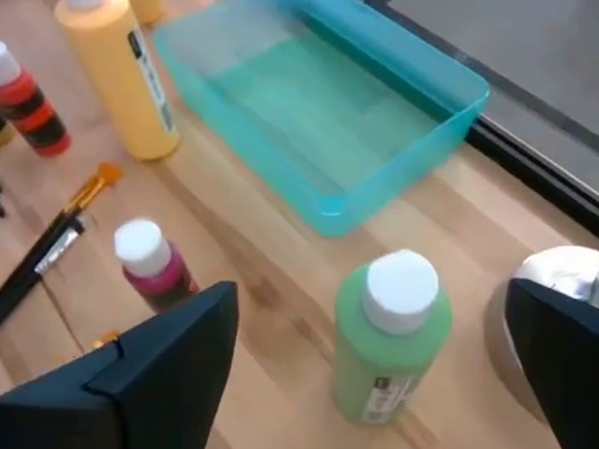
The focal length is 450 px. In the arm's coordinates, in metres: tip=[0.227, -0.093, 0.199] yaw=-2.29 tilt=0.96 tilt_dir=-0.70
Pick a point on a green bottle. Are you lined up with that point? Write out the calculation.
Green bottle: at (394, 311)
Where the gripper would land if lowered vertically: (365, 445)
Error right in the picture: about 0.008 m
Error up in the picture: about 0.021 m
Picture right, in the arm's axes = (cos(yaw), sin(yaw)) = (cos(-2.29), sin(-2.29)) = (-0.659, -0.752)
Picture up, in the arm's axes = (-sin(yaw), cos(yaw)) = (0.752, -0.659)
Move = error right * picture right + error up * picture up = 0.008 * (-0.659, -0.752) + 0.021 * (0.752, -0.659) = (0.011, -0.020) m
Goal = tip + move = (0.227, -0.093) + (0.011, -0.020) = (0.238, -0.113) m
Distance to move = sqrt(0.011^2 + (-0.020)^2) = 0.023 m
Lined up (within 0.02 m)? 0.023 >= 0.02, so no
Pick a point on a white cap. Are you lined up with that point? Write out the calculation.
White cap: at (401, 280)
Where the gripper would land if lowered vertically: (365, 445)
Error right in the picture: about 0.011 m
Error up in the picture: about 0.034 m
Picture right, in the arm's axes = (cos(yaw), sin(yaw)) = (cos(-2.29), sin(-2.29)) = (-0.659, -0.752)
Picture up, in the arm's axes = (-sin(yaw), cos(yaw)) = (0.752, -0.659)
Move = error right * picture right + error up * picture up = 0.011 * (-0.659, -0.752) + 0.034 * (0.752, -0.659) = (0.018, -0.031) m
Goal = tip + move = (0.227, -0.093) + (0.018, -0.031) = (0.245, -0.124) m
Distance to move = sqrt(0.018^2 + (-0.031)^2) = 0.036 m
Lined up (within 0.02 m)? 0.036 >= 0.02, so no
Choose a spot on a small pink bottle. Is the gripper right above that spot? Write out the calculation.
Small pink bottle: at (155, 270)
Where the gripper would land if lowered vertically: (365, 445)
Error right in the picture: about -0.118 m
Error up in the picture: about 0.077 m
Picture right, in the arm's axes = (cos(yaw), sin(yaw)) = (cos(-2.29), sin(-2.29)) = (-0.659, -0.752)
Picture up, in the arm's axes = (-sin(yaw), cos(yaw)) = (0.752, -0.659)
Move = error right * picture right + error up * picture up = -0.118 * (-0.659, -0.752) + 0.077 * (0.752, -0.659) = (0.136, 0.038) m
Goal = tip + move = (0.227, -0.093) + (0.136, 0.038) = (0.363, -0.055) m
Distance to move = sqrt(0.136^2 + 0.038^2) = 0.141 m
Lined up (within 0.02 m)? 0.141 >= 0.02, so no
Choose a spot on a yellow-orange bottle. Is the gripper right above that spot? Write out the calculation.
Yellow-orange bottle: at (94, 11)
Where the gripper would land if lowered vertically: (365, 445)
Error right in the picture: about -0.175 m
Error up in the picture: about 0.238 m
Picture right, in the arm's axes = (cos(yaw), sin(yaw)) = (cos(-2.29), sin(-2.29)) = (-0.659, -0.752)
Picture up, in the arm's axes = (-sin(yaw), cos(yaw)) = (0.752, -0.659)
Move = error right * picture right + error up * picture up = -0.175 * (-0.659, -0.752) + 0.238 * (0.752, -0.659) = (0.294, -0.025) m
Goal = tip + move = (0.227, -0.093) + (0.294, -0.025) = (0.521, -0.118) m
Distance to move = sqrt(0.294^2 + (-0.025)^2) = 0.295 m
Lined up (within 0.02 m)? 0.295 >= 0.02, so no
